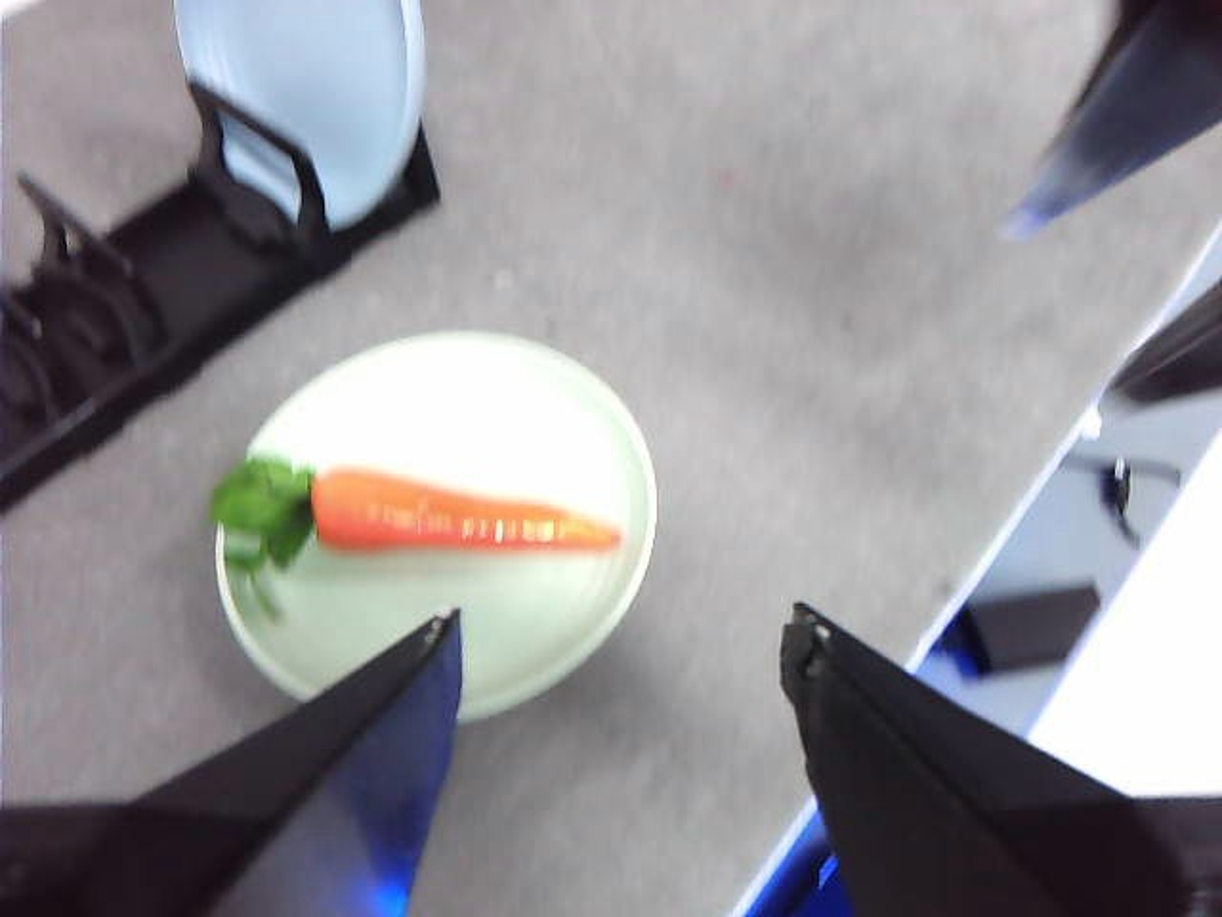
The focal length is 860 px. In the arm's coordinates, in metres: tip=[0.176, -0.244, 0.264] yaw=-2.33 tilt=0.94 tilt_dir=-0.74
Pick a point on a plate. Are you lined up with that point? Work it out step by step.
Plate: at (478, 411)
Where the gripper would land if it went straight down: (649, 900)
Error right in the image ≈ -0.085 m
Error up in the image ≈ 0.227 m
Image right, in the arm's axes = (cos(yaw), sin(yaw)) = (cos(-2.33), sin(-2.33)) = (-0.688, -0.725)
Image up, in the arm's axes = (-sin(yaw), cos(yaw)) = (0.725, -0.688)
Move = error right * image right + error up * image up = -0.085 * (-0.688, -0.725) + 0.227 * (0.725, -0.688) = (0.223, -0.095) m
Target = tip + move = (0.176, -0.244) + (0.223, -0.095) = (0.399, -0.339) m
Length of the move = sqrt(0.223^2 + (-0.095)^2) = 0.242 m
Lined up (within 0.02 m)? 0.242 >= 0.02, so no
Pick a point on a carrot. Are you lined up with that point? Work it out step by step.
Carrot: at (270, 505)
Where the gripper would land if it went straight down: (649, 900)
Error right in the image ≈ -0.164 m
Error up in the image ≈ 0.153 m
Image right, in the arm's axes = (cos(yaw), sin(yaw)) = (cos(-2.33), sin(-2.33)) = (-0.688, -0.725)
Image up, in the arm's axes = (-sin(yaw), cos(yaw)) = (0.725, -0.688)
Move = error right * image right + error up * image up = -0.164 * (-0.688, -0.725) + 0.153 * (0.725, -0.688) = (0.224, 0.014) m
Target = tip + move = (0.176, -0.244) + (0.224, 0.014) = (0.400, -0.230) m
Length of the move = sqrt(0.224^2 + 0.014^2) = 0.224 m
Lined up (within 0.02 m)? 0.224 >= 0.02, so no
